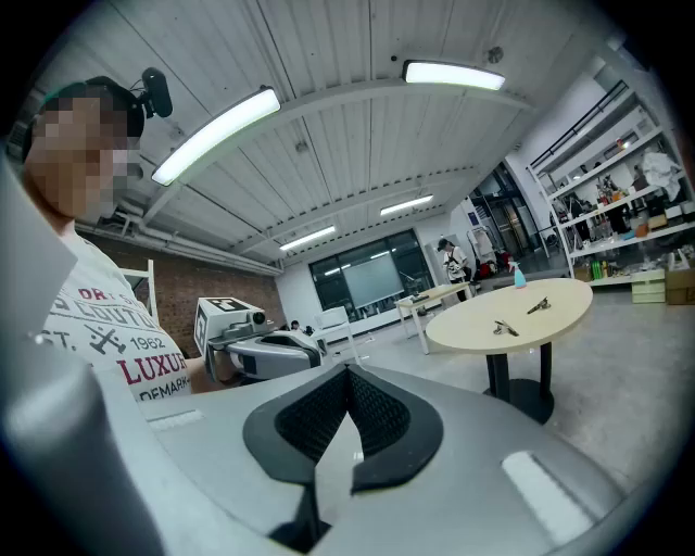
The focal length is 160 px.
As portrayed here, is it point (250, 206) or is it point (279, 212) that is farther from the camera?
point (279, 212)

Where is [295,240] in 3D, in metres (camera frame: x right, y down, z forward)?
(-1.093, -0.787, 3.263)

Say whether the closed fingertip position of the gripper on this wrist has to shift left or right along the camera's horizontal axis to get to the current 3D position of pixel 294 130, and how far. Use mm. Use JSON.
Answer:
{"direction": "left", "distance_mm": 574}

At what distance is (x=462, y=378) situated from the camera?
1376mm

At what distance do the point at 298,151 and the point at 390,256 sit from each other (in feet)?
12.366

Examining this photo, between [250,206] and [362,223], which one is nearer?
[250,206]

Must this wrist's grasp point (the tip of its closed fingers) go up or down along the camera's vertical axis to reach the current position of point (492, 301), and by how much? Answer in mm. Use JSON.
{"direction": "down", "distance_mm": 112}

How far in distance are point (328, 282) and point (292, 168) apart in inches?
131.94

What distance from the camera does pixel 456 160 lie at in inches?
98.02

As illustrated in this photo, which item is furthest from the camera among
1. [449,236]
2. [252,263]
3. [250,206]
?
[449,236]

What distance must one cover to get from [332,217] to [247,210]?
5.890 feet

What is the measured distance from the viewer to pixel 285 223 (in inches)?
120.08

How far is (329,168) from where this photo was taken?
2127mm

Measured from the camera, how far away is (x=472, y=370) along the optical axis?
1.397m

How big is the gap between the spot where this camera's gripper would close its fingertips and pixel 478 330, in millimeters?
927

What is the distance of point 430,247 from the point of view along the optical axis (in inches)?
177.21

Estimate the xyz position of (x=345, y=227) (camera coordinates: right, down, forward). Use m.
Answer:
(-0.076, -1.354, 4.236)

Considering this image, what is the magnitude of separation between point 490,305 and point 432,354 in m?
1.562

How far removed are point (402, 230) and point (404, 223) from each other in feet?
0.791

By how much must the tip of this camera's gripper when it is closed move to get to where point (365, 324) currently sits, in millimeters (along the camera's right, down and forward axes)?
(503, 1306, 4660)

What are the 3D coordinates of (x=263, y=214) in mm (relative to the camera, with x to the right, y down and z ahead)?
(-1504, -1130, 2597)

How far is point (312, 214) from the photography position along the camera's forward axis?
300.6 cm

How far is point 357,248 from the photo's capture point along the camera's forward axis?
4856mm

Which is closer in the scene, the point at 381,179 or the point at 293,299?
the point at 381,179

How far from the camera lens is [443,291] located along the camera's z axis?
7.243ft

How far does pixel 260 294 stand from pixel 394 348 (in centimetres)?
351.0

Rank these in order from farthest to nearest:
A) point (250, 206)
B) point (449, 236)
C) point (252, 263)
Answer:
point (449, 236)
point (252, 263)
point (250, 206)
